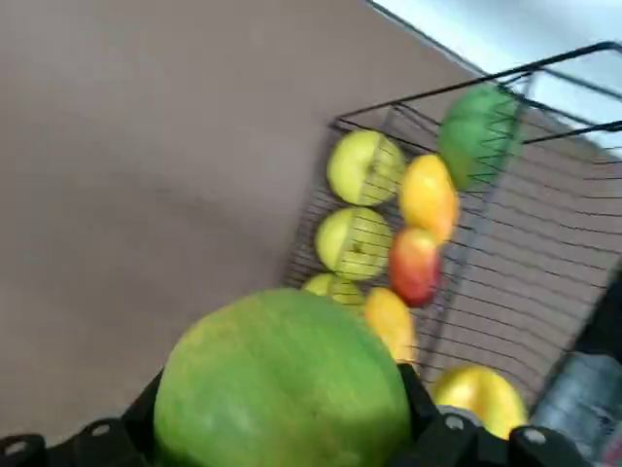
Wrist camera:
A string stretched from the surface at (504, 399) to the green apple at (283, 385) would measure 219 mm.
Between the surface at (468, 25) and the green apple at (283, 385), the one lying at greater depth is the surface at (468, 25).
The distance from the surface at (488, 448) to the surface at (493, 174) is 333 mm.
